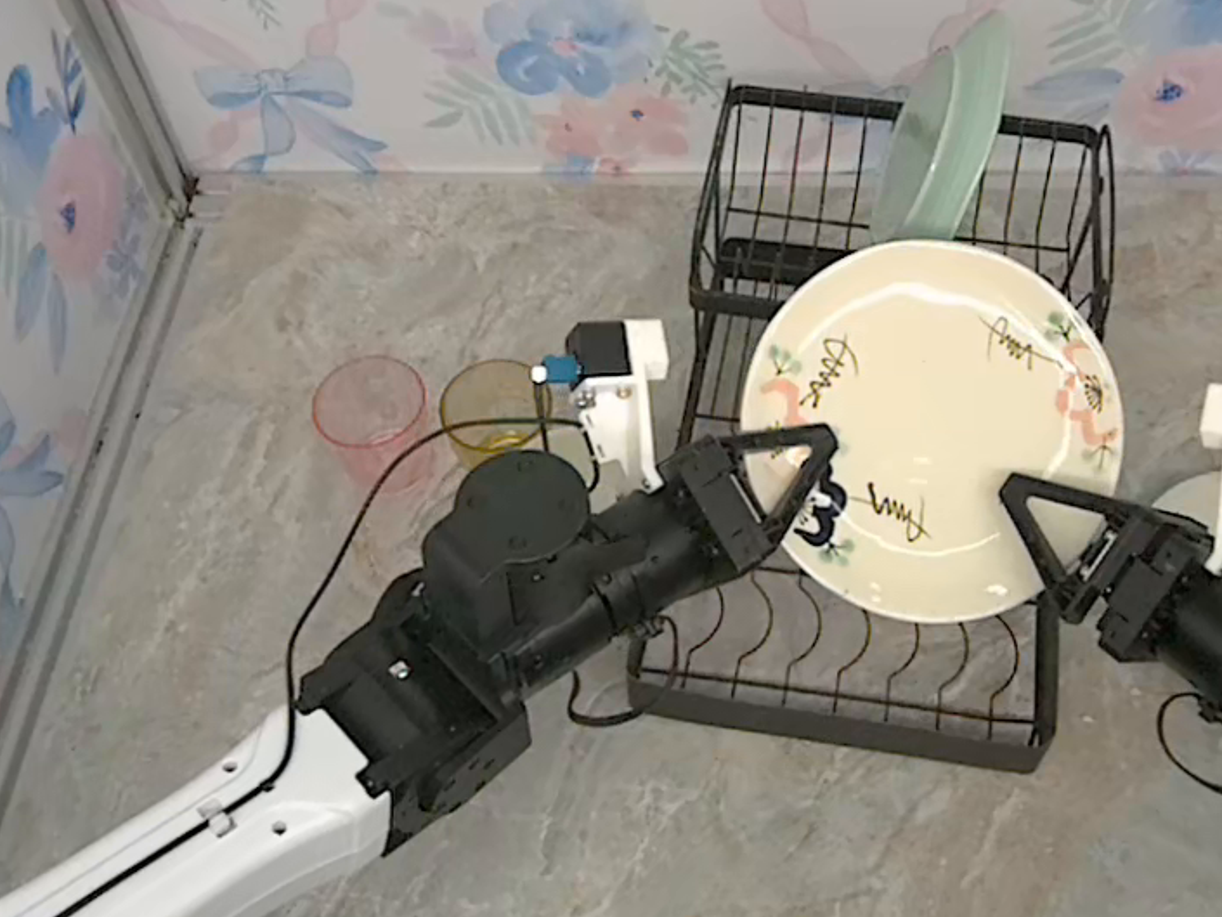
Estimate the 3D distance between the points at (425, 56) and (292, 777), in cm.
76.7
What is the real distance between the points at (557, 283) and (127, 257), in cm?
40.5
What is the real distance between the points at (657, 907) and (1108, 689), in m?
0.348
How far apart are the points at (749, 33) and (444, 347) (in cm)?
38.2
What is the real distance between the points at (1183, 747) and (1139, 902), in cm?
11.2
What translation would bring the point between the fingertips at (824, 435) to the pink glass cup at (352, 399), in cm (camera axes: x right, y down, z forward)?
-32.9, -0.2, 27.5
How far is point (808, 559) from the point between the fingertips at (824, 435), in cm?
6.8
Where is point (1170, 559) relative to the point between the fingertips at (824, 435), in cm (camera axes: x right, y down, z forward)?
14.9, 4.6, -10.4
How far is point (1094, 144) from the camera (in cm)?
92.3
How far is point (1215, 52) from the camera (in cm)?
116.2
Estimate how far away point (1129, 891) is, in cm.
83.5
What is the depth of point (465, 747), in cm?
54.8
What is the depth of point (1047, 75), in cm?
118.0
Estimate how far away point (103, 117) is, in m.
1.150
